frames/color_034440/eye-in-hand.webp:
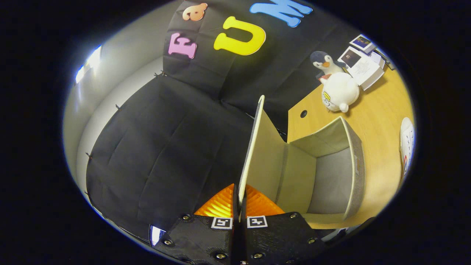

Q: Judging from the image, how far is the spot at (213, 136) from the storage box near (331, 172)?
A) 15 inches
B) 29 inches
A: B
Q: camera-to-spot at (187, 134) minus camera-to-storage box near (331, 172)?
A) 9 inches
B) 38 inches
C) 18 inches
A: C
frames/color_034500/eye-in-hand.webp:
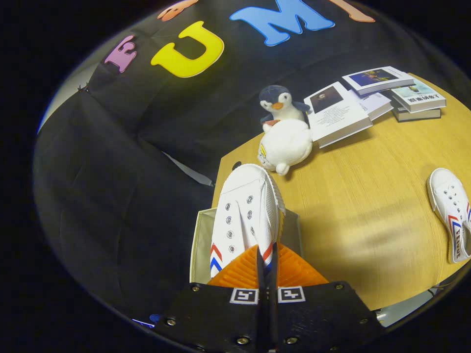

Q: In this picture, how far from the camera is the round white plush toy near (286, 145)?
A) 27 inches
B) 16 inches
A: B
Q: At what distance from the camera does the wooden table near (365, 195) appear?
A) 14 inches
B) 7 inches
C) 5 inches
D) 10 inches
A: D
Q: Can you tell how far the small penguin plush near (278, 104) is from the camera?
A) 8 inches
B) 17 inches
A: B
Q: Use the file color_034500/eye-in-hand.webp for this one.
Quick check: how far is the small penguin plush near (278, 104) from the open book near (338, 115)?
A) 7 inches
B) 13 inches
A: A
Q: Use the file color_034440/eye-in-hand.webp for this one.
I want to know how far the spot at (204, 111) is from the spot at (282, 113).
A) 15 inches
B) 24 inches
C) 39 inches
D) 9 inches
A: B
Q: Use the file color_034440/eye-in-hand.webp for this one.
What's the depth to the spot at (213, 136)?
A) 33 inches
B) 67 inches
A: A
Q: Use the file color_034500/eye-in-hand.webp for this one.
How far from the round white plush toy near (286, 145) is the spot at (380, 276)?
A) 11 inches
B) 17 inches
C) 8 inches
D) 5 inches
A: B
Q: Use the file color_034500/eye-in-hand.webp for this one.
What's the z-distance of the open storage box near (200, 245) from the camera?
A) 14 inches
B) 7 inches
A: A
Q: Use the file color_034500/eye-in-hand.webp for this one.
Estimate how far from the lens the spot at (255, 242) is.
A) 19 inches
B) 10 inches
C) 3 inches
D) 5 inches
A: D
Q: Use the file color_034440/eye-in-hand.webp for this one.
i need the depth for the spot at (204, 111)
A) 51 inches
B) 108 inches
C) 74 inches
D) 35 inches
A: D
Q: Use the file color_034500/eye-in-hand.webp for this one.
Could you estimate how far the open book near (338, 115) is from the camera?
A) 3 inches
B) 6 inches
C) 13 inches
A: C
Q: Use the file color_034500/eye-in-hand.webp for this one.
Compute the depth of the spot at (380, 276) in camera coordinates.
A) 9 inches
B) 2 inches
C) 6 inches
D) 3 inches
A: C
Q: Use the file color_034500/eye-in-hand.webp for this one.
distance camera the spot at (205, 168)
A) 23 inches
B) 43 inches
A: B
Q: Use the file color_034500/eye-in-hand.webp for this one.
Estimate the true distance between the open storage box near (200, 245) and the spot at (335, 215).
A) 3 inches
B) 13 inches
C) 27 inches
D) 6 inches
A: B
